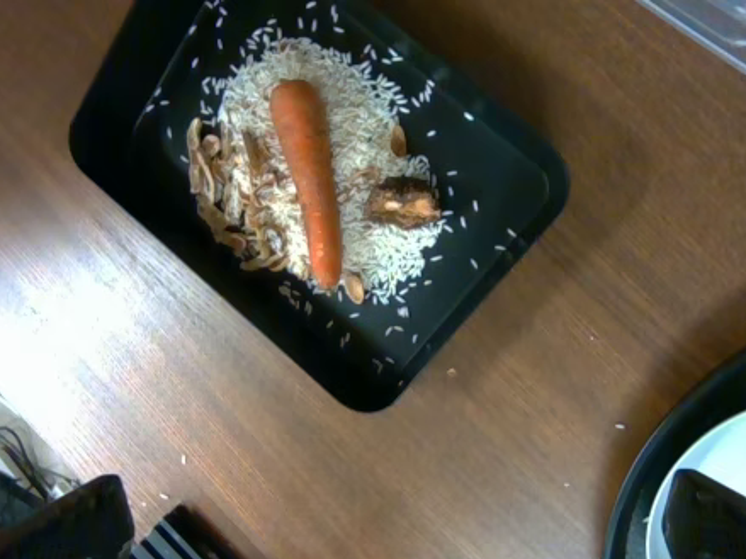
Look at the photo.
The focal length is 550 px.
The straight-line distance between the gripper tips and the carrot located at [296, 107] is 27.5 cm.
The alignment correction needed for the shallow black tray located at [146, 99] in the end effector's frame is 17.4 cm to the left and 3.5 cm up.
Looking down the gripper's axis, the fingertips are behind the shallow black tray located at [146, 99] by 32.5 cm.
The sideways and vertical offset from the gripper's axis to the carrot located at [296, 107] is 6.2 cm to the left and 3.6 cm up.
